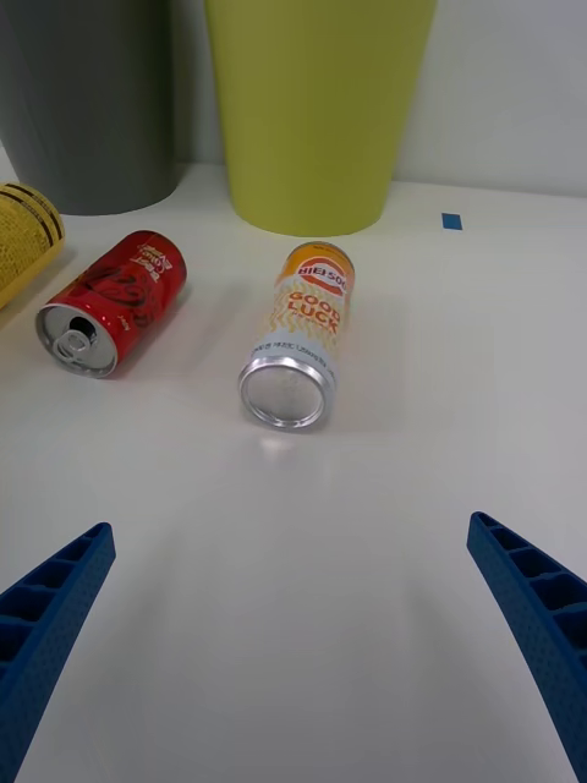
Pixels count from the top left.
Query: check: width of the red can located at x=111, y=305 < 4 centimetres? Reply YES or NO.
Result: NO
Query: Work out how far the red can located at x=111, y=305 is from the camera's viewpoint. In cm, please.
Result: Approximately 27.8 centimetres.
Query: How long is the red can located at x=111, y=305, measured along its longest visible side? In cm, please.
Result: Around 11.1 centimetres, longest side.
